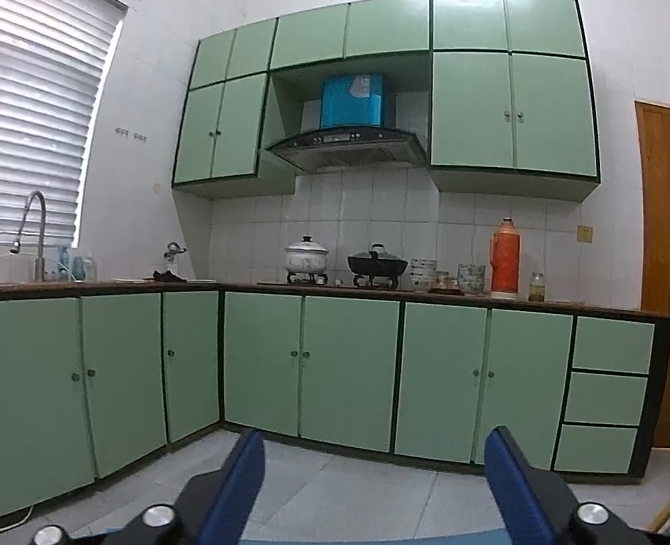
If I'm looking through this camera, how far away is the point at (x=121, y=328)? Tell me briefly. Roughly 144 cm.
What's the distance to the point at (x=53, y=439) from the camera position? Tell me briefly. About 108 cm from the camera.
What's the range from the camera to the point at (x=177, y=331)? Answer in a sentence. I'd estimate 177 cm.
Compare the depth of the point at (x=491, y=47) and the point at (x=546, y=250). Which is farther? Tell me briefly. The point at (x=546, y=250).
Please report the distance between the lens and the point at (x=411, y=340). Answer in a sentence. I'd estimate 169 cm.
